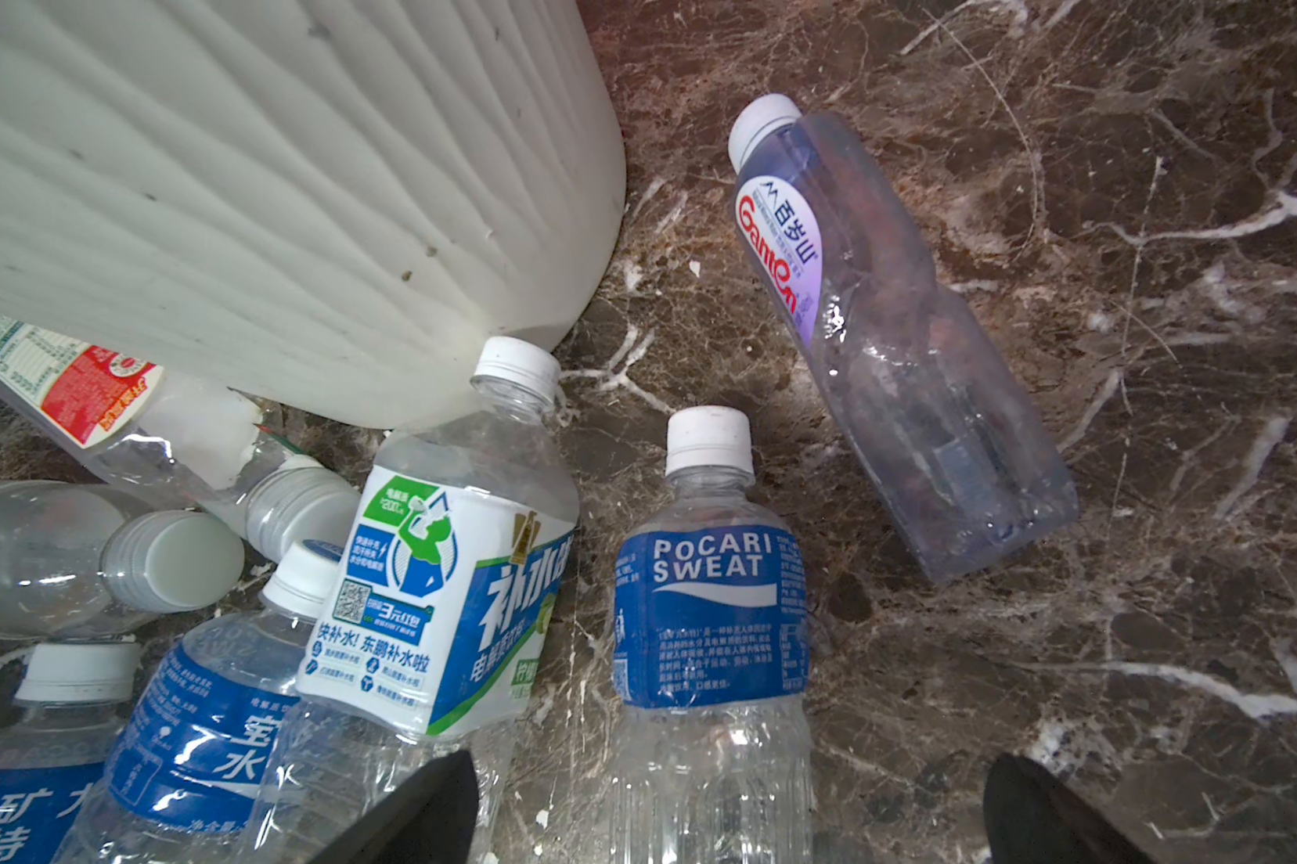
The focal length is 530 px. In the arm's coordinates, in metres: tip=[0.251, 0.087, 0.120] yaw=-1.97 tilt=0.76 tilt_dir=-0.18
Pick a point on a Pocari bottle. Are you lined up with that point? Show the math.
Pocari bottle: at (709, 833)
Spot straight below the gripper: (761, 734)
Gap right in the image ≈ -0.014 m
Gap up in the image ≈ -0.023 m
Image right, in the arm's axes = (cos(yaw), sin(yaw)) = (cos(-1.97), sin(-1.97)) = (-0.389, -0.921)
Image up, in the arm's axes = (-sin(yaw), cos(yaw)) = (0.921, -0.389)
Move = gap right × image right + gap up × image up = -0.014 × (-0.389, -0.921) + (-0.023) × (0.921, -0.389) = (-0.016, 0.022) m
Target = tip + move = (0.251, 0.087) + (-0.016, 0.022) = (0.235, 0.109) m
Distance to move = √((-0.016)² + 0.022²) = 0.027 m
Lined up (within 0.02 m)? 0.027 ≥ 0.02, so no
